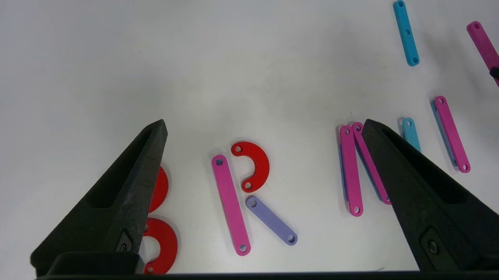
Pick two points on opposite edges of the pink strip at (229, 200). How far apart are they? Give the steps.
True size ≈ 13.1 cm
Endpoints: (217, 155), (244, 255)
Size in pixels = sqrt((244 - 217)^2 + (255 - 155)^2) = 104 px
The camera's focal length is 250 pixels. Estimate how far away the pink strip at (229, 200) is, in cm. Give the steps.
Depth = focal length * true size / size in pixels = 250 * 13.1 / 104 = 31.5 cm
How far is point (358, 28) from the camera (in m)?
0.410
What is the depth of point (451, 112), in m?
0.419
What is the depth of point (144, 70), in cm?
33.4
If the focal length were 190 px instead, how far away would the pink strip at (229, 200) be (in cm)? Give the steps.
Depth = focal length * true size / size in pixels = 190 * 13.1 / 104 = 23.9 cm
